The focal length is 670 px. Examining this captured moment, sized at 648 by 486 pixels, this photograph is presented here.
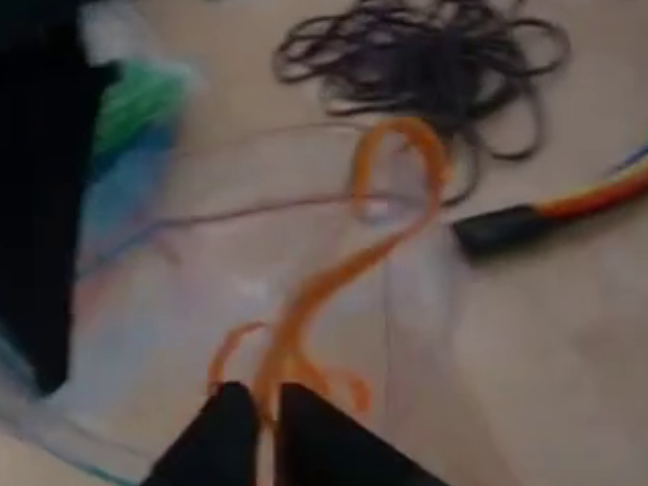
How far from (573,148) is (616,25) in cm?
7.3

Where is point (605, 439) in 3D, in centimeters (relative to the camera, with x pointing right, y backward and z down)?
(9.9, -25.1, 7.1)

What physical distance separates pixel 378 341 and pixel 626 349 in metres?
0.093

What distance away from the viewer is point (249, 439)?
0.082 metres

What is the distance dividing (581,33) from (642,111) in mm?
57

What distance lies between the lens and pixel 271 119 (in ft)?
1.271

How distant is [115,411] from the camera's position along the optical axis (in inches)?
12.42

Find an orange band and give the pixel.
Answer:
(341, 277)

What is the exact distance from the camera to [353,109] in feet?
1.215

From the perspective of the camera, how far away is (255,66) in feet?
1.365

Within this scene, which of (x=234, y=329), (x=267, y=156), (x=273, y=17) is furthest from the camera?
(x=273, y=17)

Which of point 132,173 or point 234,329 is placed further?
point 132,173

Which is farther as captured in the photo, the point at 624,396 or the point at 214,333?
the point at 214,333

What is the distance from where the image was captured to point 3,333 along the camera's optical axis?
0.451 ft

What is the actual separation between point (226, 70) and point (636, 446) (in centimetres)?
30.3

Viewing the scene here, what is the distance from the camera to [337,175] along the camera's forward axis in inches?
13.87

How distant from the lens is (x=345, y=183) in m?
0.348

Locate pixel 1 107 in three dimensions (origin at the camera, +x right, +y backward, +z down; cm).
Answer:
(-6.6, -12.9, -2.8)
